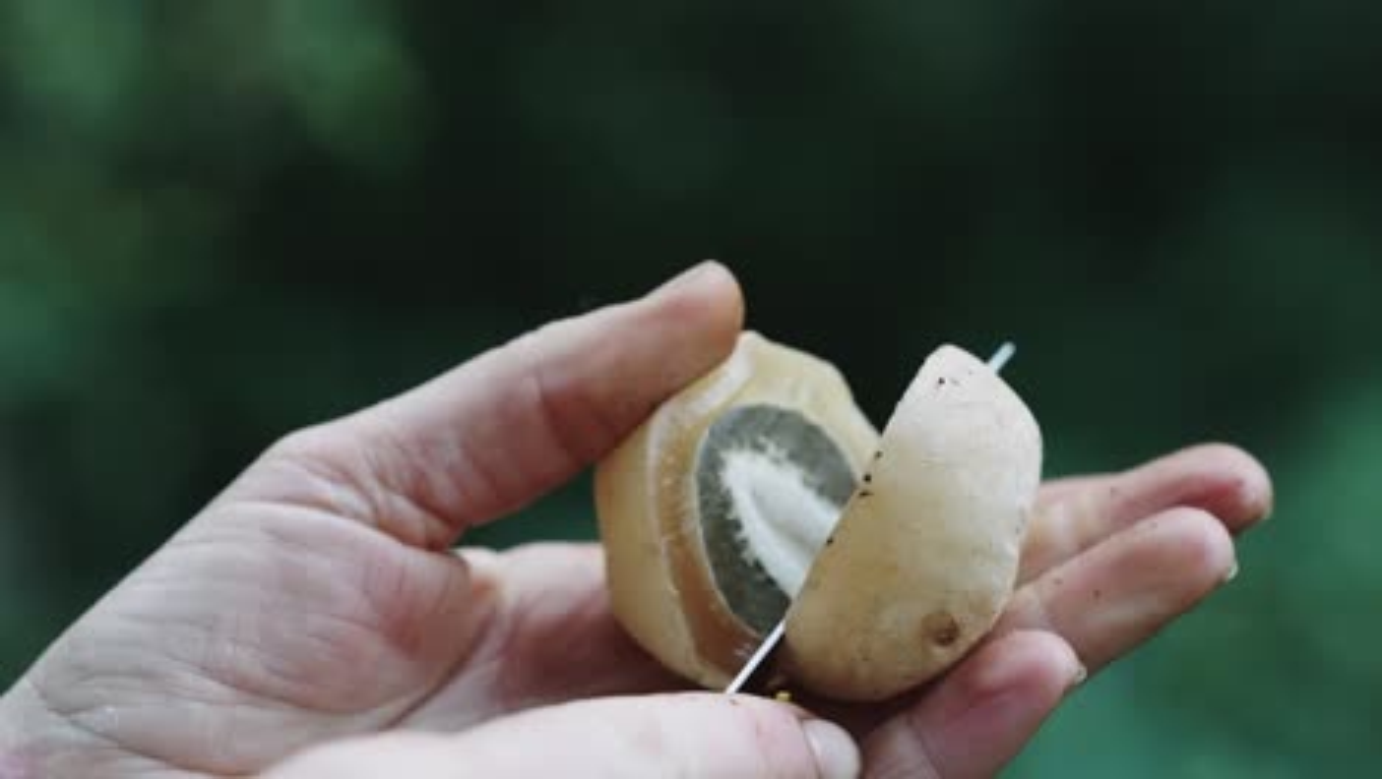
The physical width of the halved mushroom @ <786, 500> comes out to 2 inches.
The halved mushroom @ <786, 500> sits 14 inches from the camera.
